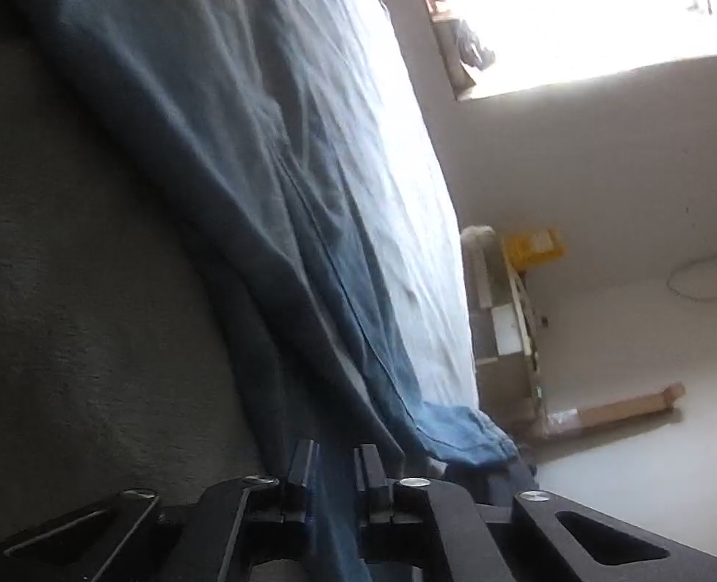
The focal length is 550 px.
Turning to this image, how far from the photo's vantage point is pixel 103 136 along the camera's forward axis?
0.493 feet

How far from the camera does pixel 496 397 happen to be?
2.131 m

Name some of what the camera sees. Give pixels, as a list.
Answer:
- blue garment (218, 125)

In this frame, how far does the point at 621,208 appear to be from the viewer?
240.0 centimetres

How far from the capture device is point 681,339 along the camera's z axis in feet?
7.425

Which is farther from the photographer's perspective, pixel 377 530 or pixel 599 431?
pixel 599 431

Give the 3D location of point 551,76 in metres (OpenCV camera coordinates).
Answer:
(0.825, -0.922, 2.112)

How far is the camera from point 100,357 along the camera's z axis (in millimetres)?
136

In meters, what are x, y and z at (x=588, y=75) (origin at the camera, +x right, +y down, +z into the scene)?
(0.971, -0.921, 2.044)

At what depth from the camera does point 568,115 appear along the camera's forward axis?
2157 millimetres

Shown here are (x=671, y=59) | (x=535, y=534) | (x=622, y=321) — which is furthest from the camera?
(x=622, y=321)

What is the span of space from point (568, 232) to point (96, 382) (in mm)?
2604

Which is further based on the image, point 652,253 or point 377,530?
point 652,253

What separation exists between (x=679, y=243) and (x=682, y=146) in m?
0.553

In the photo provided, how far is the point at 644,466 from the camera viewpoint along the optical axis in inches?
73.90

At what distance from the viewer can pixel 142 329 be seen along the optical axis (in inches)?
6.18

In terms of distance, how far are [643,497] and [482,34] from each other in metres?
2.083

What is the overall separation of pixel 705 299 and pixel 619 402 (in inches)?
32.76
